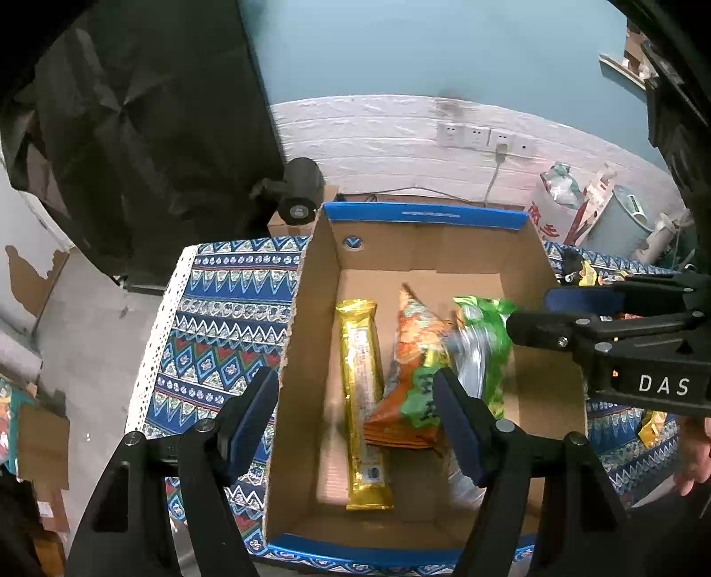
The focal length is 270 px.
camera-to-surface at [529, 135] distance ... 58.7 cm
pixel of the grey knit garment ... Not in this picture
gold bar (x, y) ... [362, 400]
